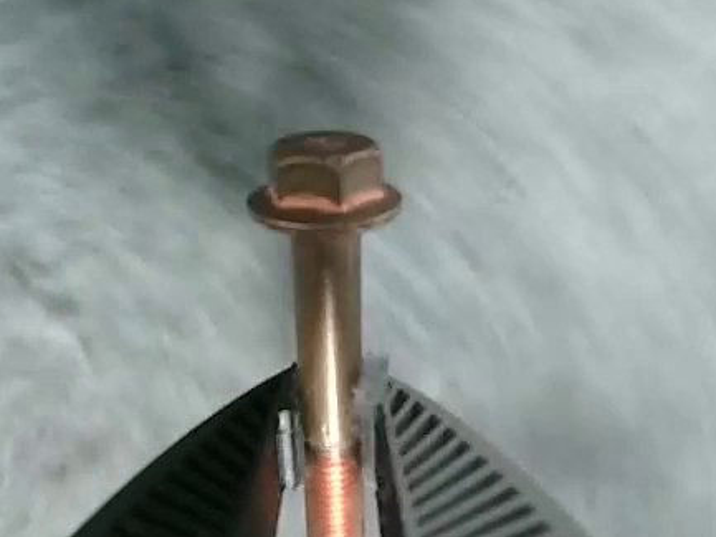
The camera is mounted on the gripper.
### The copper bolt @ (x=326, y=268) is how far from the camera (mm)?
102 mm

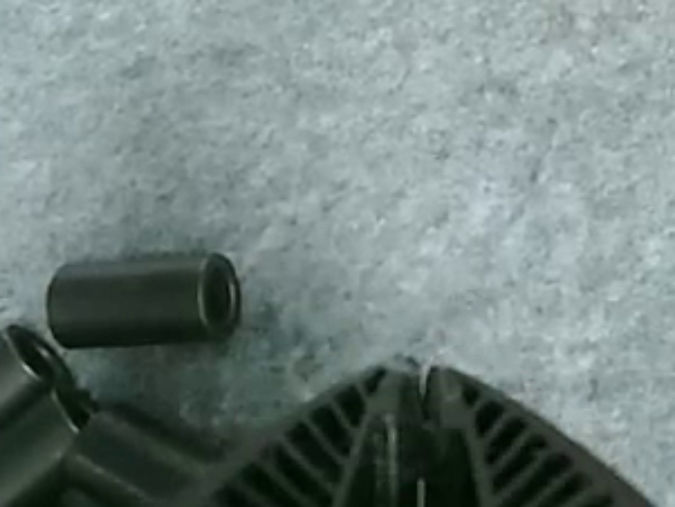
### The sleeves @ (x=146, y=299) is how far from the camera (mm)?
205 mm

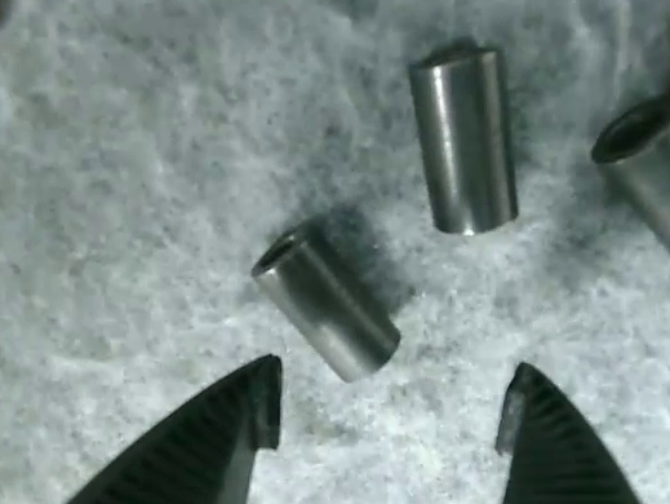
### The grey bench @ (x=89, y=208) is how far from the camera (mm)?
128 mm

